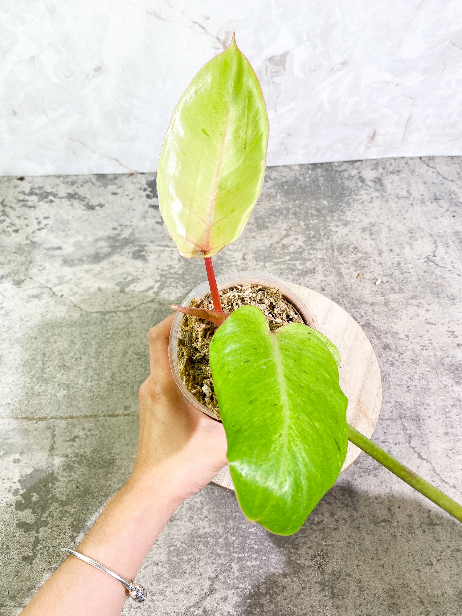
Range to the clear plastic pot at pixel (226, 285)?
14.0 in

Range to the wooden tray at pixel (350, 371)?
16.6 in

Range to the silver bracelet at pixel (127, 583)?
12.9 in

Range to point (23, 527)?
18.8 in

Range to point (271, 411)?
8.8 in

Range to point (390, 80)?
22.9 in

